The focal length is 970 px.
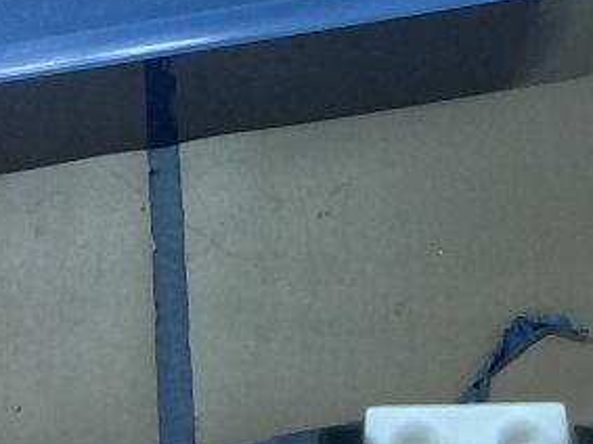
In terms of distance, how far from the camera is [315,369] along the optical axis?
11.29 inches

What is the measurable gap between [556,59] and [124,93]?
147mm

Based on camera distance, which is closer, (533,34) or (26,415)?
(26,415)

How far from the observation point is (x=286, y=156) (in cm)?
31.7

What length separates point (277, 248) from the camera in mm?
304

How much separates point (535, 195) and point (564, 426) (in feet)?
0.508

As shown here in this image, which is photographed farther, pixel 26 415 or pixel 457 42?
pixel 457 42

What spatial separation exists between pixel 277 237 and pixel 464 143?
67mm

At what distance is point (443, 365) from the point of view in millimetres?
281

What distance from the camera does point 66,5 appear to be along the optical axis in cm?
35.4

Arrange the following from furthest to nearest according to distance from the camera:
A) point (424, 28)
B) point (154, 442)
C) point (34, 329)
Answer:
point (424, 28)
point (34, 329)
point (154, 442)

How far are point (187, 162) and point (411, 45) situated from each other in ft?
0.279

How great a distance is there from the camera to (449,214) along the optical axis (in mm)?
299

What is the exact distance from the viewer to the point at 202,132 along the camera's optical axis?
32.5 centimetres

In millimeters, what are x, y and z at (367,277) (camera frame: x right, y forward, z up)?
(22, 295, -17)

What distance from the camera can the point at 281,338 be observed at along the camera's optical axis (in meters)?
0.292

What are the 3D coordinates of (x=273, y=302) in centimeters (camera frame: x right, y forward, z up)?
(-0.7, 29.7, -2.4)

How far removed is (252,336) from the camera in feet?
0.965

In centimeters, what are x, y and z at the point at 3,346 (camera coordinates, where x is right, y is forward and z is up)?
(-8.7, 30.6, -3.7)

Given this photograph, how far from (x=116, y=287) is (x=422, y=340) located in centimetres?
9.5

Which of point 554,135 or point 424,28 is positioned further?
point 424,28

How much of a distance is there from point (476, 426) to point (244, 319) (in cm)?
15.1

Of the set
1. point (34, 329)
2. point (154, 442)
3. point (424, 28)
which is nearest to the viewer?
point (154, 442)
